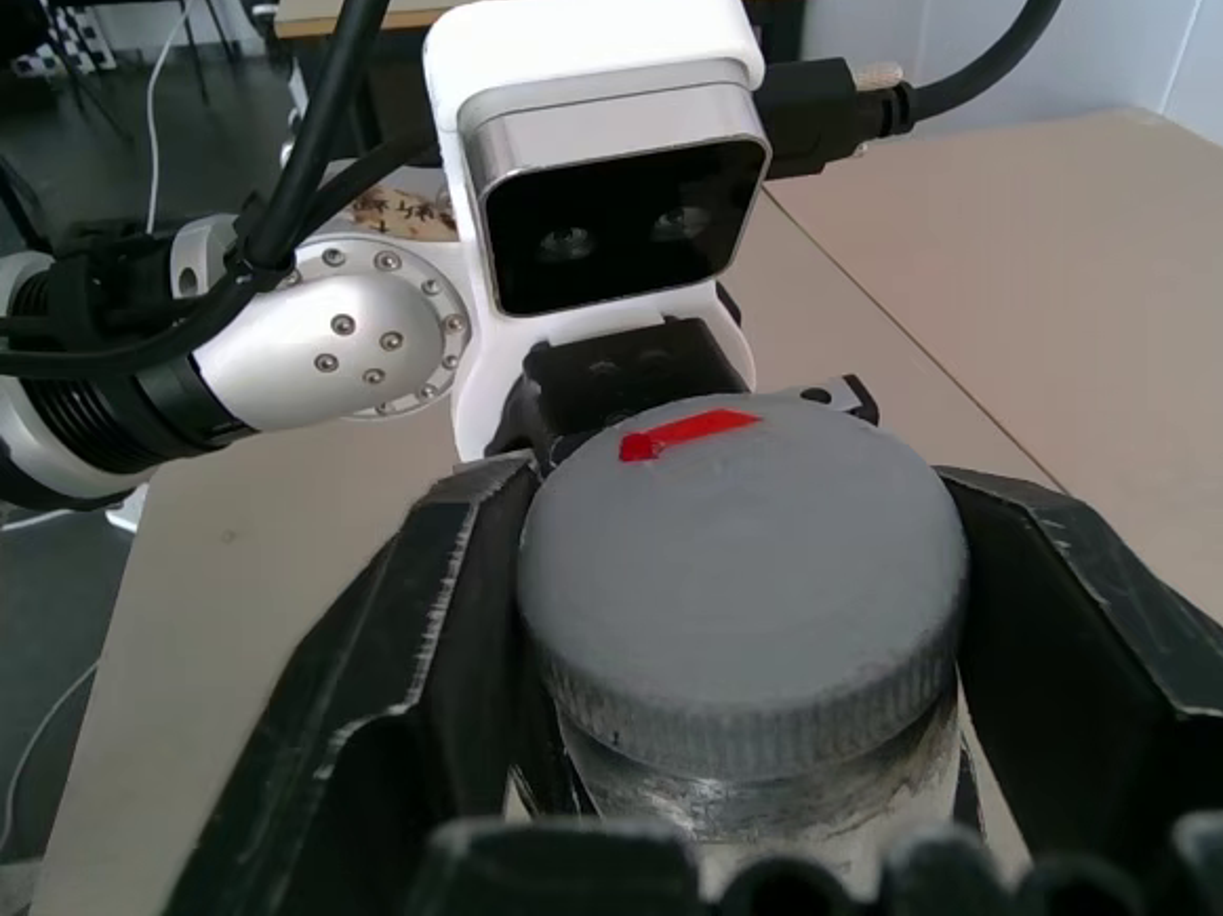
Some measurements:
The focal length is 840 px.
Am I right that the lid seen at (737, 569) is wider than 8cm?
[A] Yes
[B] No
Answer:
[B] No
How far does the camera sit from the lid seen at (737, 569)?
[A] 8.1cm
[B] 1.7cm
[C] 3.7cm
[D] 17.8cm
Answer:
[A] 8.1cm
